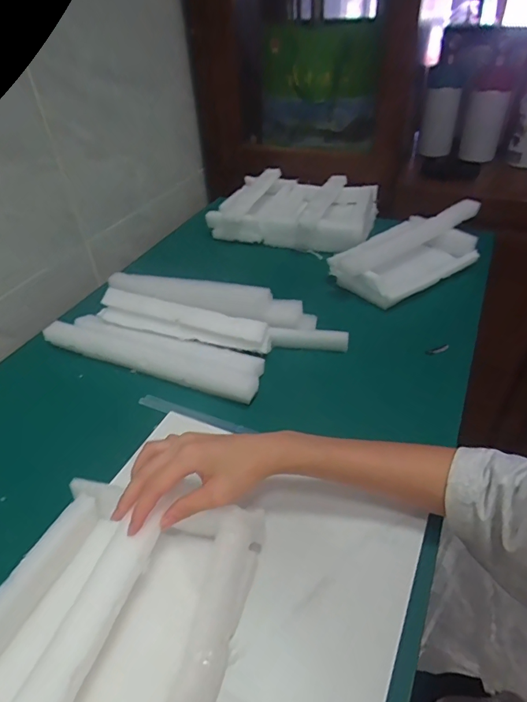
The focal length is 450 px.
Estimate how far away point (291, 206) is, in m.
0.841
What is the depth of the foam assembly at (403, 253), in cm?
71.6
